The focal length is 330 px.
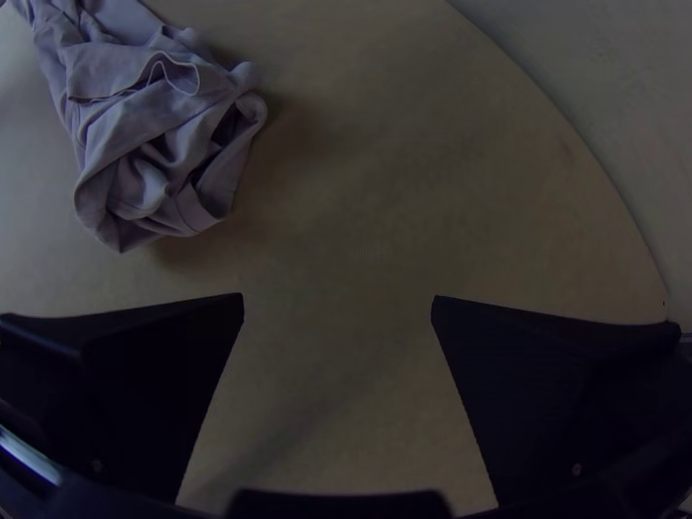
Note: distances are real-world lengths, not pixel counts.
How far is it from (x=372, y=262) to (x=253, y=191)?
0.351 ft

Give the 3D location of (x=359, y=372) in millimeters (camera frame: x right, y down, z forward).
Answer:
(11, 88, 246)

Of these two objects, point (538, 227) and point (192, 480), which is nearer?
point (192, 480)

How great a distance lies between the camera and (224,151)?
22.2 centimetres

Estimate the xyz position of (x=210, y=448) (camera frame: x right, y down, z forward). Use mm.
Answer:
(-108, 160, 224)

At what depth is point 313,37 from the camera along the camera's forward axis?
262 mm

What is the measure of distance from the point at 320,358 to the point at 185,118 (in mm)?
198

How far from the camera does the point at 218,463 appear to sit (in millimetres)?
224

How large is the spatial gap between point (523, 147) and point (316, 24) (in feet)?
0.792

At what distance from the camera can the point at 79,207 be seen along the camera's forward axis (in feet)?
0.533

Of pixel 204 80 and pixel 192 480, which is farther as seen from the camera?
pixel 192 480

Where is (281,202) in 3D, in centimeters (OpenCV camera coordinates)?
(-5.0, -4.3, 24.7)

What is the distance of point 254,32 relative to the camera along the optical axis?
0.254m

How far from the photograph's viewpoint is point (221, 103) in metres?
0.197

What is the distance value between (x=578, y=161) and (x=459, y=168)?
168 mm

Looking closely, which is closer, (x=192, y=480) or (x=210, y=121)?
(x=210, y=121)

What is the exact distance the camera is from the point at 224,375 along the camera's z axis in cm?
23.2

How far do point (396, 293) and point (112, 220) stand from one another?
0.219 m

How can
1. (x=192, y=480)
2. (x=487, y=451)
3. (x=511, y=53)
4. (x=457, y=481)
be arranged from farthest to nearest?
(x=511, y=53)
(x=457, y=481)
(x=192, y=480)
(x=487, y=451)

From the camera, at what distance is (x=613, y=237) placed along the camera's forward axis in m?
0.295

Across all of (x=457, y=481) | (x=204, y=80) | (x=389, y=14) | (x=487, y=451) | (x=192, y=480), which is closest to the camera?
(x=487, y=451)

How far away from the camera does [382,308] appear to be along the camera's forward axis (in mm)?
251

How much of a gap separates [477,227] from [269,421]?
23.3cm
